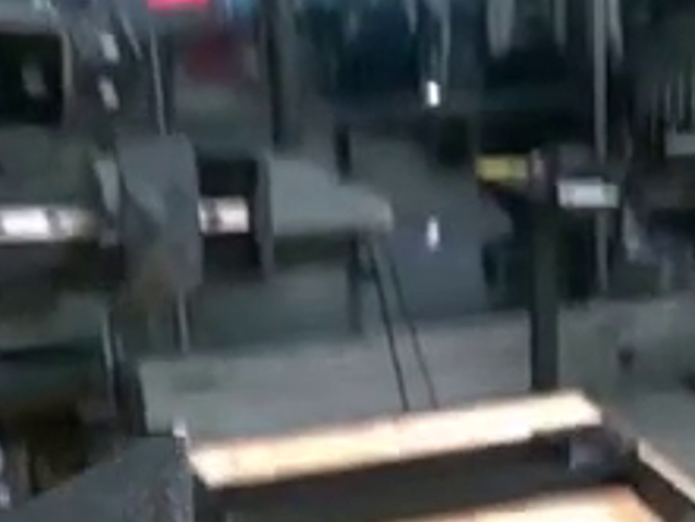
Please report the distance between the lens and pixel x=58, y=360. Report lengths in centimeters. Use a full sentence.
Pixel x=58, y=360 is at a depth of 59.8 centimeters.
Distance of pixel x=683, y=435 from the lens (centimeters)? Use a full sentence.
The camera sees pixel x=683, y=435 at a depth of 267.6 centimeters.
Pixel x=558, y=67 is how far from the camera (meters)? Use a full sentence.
Pixel x=558, y=67 is at a depth of 3.630 meters.
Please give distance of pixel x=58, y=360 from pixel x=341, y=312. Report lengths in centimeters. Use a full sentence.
The direct distance between pixel x=58, y=360 and pixel x=341, y=312 works out to 299.4 centimeters.
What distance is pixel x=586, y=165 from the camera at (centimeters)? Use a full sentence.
The z-distance from the camera to pixel x=586, y=165 is 248.5 centimeters.
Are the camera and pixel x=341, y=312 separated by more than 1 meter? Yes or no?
Yes.
